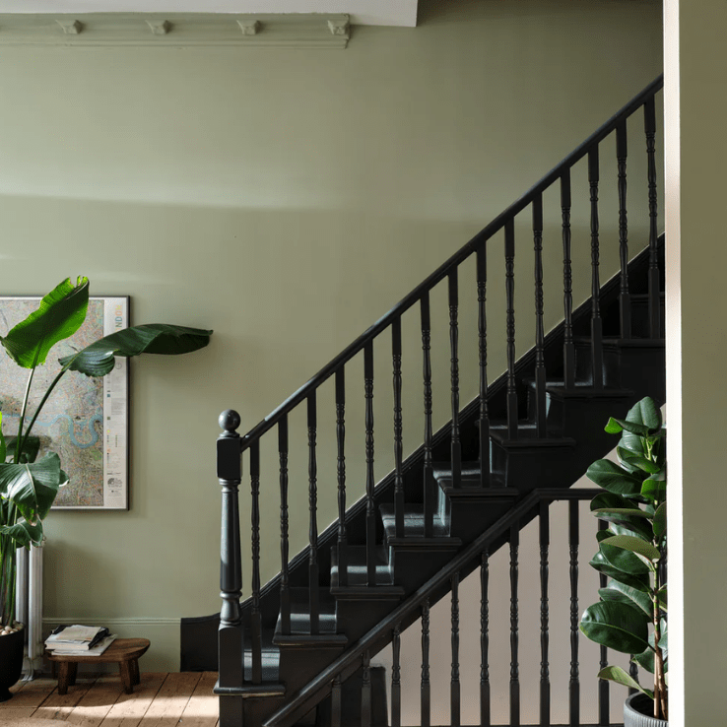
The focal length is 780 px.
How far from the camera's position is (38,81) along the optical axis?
4.17 m

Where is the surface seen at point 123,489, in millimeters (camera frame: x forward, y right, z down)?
(4133, -1264, 662)

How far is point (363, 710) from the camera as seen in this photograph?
316 cm

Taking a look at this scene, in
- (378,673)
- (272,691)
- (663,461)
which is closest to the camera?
(663,461)

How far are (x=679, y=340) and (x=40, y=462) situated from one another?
2.74 m

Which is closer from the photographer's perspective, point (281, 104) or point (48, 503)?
point (48, 503)

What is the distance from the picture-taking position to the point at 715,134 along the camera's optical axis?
198 centimetres

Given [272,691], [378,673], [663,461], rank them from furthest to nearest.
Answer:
1. [378,673]
2. [272,691]
3. [663,461]

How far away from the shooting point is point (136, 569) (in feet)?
13.6

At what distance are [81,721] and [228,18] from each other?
11.3ft

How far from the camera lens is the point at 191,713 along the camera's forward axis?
3.47 metres

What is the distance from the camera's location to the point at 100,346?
12.5 feet

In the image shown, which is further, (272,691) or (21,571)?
(21,571)

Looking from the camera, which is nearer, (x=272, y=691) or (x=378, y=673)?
(x=272, y=691)

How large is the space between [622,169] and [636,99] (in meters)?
0.27

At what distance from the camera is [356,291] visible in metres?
4.18

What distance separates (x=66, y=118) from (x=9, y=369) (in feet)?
4.48

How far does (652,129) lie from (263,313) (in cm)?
210

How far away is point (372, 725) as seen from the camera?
10.7ft

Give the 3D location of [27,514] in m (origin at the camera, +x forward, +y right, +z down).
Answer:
(3.42, -1.47, 0.66)

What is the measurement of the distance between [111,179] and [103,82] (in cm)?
52

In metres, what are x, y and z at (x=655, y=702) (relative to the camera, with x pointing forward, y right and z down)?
(2.48, 0.93, 1.09)

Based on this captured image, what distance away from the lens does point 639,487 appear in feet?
8.20
